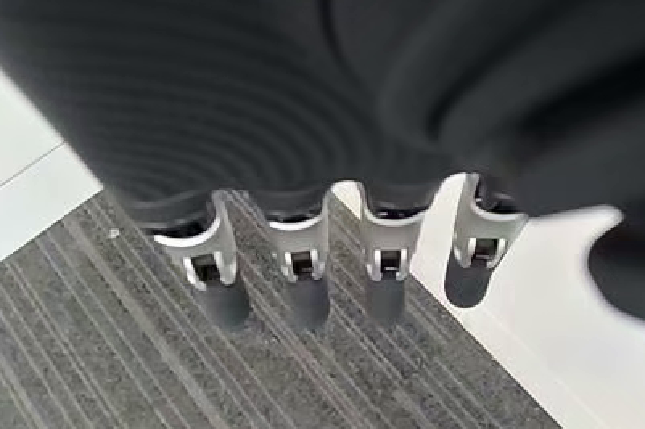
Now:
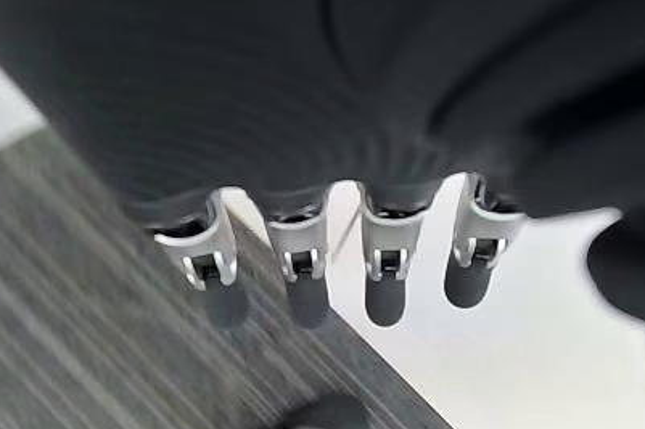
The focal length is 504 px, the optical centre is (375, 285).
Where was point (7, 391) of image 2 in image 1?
[140, 420]
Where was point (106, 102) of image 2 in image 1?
on the gripper
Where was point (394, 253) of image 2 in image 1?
on the gripper
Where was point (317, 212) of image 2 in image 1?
on the gripper
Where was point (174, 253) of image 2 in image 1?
on the gripper
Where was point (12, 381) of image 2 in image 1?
[144, 410]
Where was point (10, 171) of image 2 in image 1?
hidden
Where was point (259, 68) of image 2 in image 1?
on the gripper
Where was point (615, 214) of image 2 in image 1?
on the gripper
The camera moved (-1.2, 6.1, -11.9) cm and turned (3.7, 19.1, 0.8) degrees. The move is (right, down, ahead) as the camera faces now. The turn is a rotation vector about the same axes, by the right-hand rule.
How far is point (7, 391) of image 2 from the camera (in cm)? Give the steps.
Same point in image 1: (140, 420)
Lens distortion: small
Without the rotation = (140, 420) rotated by (-3.7, -19.1, -0.8) degrees = (-120, 503)
Parallax in x = -120 - 7 = -127 px
Pixels from centre = -120 - 375 = -495 px
Depth = (focal length * move right - pixels from centre * move ahead) / parallax = (504 * (-1.2) - (-495) * (-11.9)) / (-127) = (-604.8 - 5890.5) / (-127) = -6495.3 / (-127) = 51.1 cm
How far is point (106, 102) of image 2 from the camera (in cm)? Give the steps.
Same point in image 1: it moves with the camera, so can't triangulate
Estimated depth ≈ 7.2 cm
